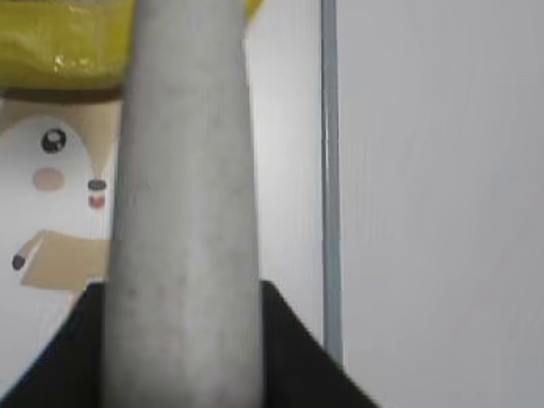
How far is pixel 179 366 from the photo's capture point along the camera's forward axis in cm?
8.2

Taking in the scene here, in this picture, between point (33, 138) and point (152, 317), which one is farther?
point (33, 138)

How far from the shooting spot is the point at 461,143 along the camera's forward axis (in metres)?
0.367

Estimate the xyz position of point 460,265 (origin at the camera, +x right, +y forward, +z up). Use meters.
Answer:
(0.084, 0.360, -0.028)

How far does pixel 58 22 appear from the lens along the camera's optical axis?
12.05 inches

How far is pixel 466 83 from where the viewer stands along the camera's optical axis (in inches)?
14.63

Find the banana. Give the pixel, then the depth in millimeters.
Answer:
(0, 33), 298 millimeters

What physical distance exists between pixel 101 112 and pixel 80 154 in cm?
2.1

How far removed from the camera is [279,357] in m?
0.095

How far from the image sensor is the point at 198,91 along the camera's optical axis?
0.091 metres

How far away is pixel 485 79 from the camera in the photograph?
374 millimetres

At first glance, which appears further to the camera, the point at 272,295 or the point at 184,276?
the point at 272,295

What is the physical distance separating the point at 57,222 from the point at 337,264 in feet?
0.409

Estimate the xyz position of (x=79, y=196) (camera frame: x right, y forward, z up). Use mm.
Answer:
(-83, 326, 3)

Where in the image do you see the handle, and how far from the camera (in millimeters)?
(179, 153), 88 millimeters

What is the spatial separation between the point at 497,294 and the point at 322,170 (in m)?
0.096

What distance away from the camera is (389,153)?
1.180 ft

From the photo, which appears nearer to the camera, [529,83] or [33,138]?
[33,138]

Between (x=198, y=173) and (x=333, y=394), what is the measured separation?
29 mm
